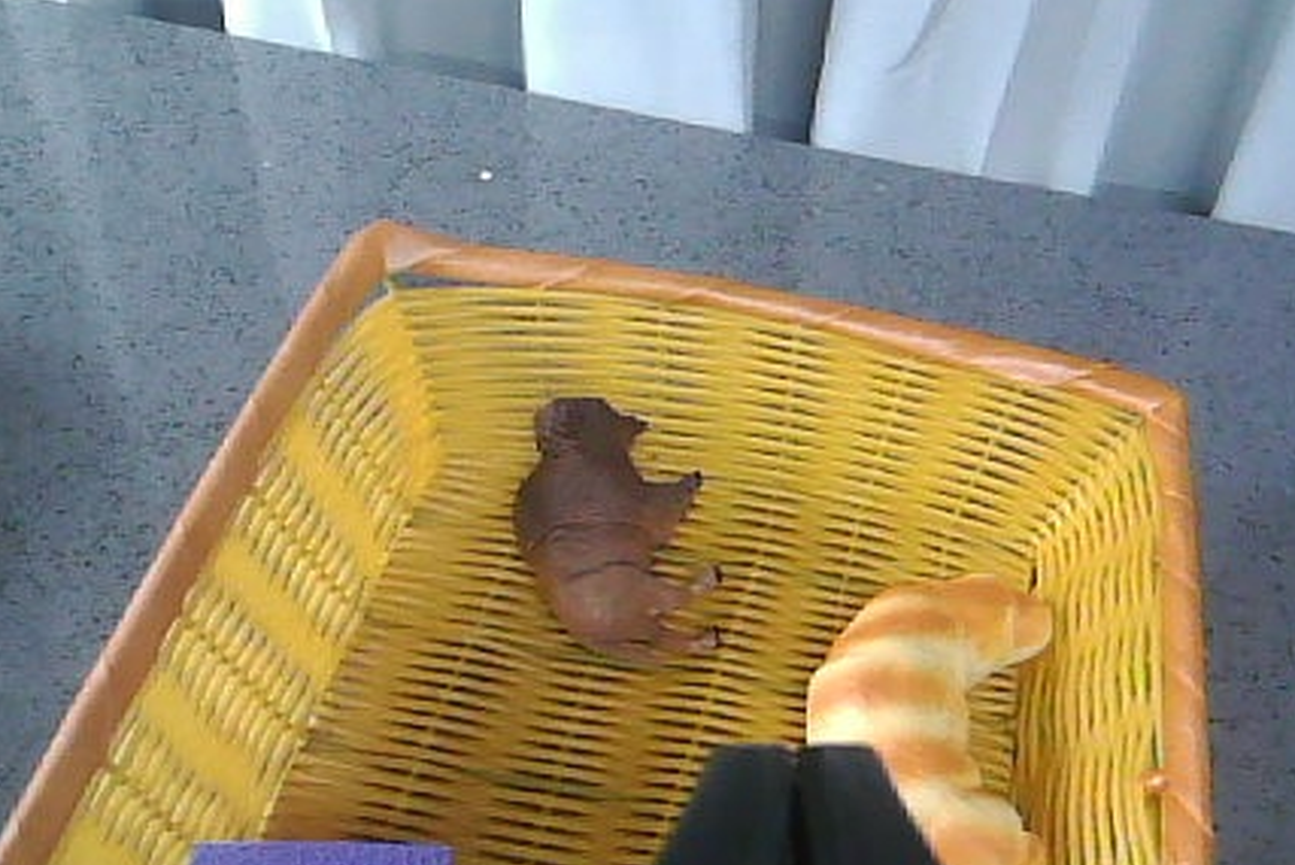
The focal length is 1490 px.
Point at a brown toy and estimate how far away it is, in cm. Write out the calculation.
Pixel: (589, 517)
Edges: (586, 399), (639, 661)
Size in the image = √((639 - 586)² + (661 - 399)²) = 267 px
Actual size ≈ 8.9 cm
Distance = focal length · actual size / size in the image = 1490 · 8.9 / 267 = 49.7 cm
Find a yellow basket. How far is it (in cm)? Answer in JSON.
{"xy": [338, 663], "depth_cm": 45.7}
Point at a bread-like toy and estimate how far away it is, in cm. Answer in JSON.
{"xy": [899, 675], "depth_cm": 44.1}
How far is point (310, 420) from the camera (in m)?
0.458
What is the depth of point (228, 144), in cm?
62.7
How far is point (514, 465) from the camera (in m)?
0.517
